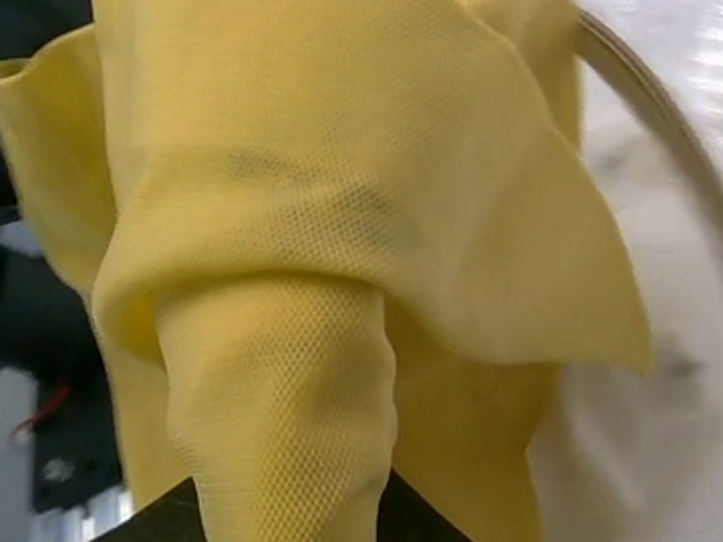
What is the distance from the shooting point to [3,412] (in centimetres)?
47.8

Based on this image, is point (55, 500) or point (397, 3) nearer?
point (397, 3)

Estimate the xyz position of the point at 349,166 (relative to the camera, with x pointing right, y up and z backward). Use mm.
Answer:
(-1, 11, -86)

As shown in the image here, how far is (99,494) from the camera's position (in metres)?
0.384

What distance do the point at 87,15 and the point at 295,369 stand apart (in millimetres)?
106

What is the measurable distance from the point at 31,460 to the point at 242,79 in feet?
1.310

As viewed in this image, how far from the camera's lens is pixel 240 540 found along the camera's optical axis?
0.239 ft

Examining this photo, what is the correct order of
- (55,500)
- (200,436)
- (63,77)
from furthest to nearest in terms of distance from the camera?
(55,500), (63,77), (200,436)

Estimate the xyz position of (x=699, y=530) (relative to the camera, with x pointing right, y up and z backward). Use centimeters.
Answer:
(8.8, -6.7, -20.3)

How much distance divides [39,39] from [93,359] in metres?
0.297

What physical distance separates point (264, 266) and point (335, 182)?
0.012m

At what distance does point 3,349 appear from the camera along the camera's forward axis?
1.297ft

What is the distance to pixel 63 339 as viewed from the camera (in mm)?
411

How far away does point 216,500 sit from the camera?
76mm

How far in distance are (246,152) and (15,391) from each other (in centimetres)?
45.0

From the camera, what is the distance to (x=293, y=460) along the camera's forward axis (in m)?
0.075

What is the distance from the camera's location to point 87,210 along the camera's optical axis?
15.6 centimetres

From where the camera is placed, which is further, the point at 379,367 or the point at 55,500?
the point at 55,500

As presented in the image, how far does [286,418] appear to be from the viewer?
7.6cm

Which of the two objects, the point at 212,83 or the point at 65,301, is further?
the point at 65,301

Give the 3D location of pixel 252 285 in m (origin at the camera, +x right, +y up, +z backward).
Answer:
(-0.011, -0.002, -0.081)

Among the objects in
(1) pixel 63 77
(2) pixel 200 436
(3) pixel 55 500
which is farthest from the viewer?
(3) pixel 55 500
